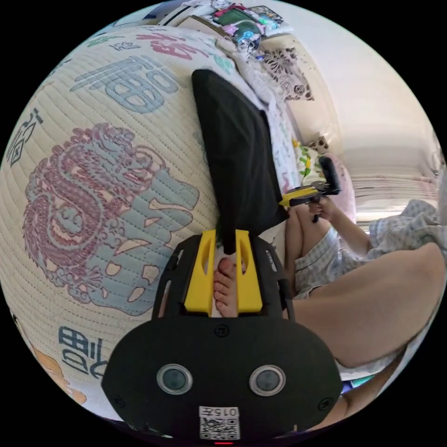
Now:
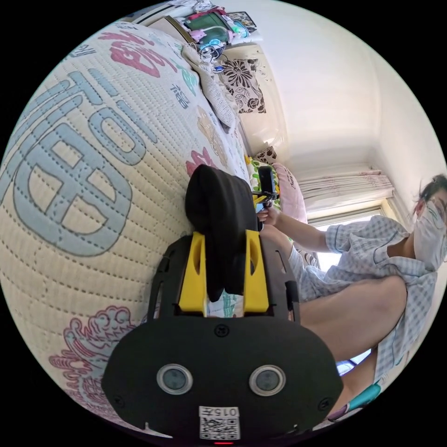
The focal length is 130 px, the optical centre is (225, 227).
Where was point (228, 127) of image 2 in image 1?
[267, 103]
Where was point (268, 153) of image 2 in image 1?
[320, 143]
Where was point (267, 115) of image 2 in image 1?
[315, 103]
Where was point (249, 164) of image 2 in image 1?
[296, 147]
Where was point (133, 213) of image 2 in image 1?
[162, 108]
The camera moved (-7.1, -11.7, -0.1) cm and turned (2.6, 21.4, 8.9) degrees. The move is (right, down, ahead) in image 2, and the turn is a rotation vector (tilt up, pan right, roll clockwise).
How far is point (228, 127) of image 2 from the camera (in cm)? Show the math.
Same point in image 1: (267, 103)
Lens distortion: too large to triangulate
Estimated depth ≈ 43.9 cm
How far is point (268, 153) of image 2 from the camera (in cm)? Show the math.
Same point in image 1: (320, 143)
Lens distortion: too large to triangulate
Estimated depth ≈ 137.5 cm
